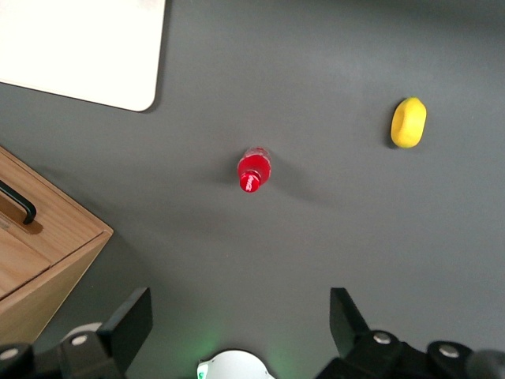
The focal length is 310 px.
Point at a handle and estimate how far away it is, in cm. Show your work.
Location: (28, 208)
Edge pixels: (7, 184), (33, 220)
Apparent span = √((33 − 7)² + (220 − 184)²) = 44 px
Physical span ≈ 7.4 cm
Depth = focal length × physical span / apparent span = 310 × 7.4 / 44 = 52.1 cm
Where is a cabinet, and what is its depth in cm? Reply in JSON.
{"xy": [47, 245], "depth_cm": 49.9}
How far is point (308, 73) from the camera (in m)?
0.54
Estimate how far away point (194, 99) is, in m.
0.56
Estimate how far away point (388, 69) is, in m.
0.53
